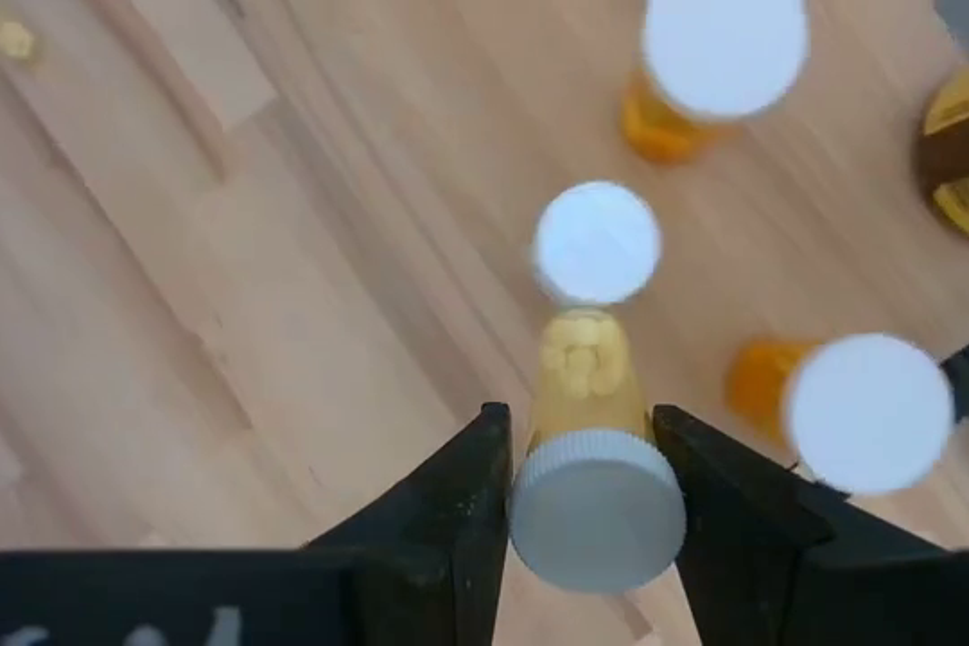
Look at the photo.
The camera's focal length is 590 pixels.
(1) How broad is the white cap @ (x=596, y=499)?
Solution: 2.5 cm
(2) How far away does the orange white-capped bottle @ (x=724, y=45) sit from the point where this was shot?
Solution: 15.2 cm
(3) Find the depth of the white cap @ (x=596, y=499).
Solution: 8.2 cm
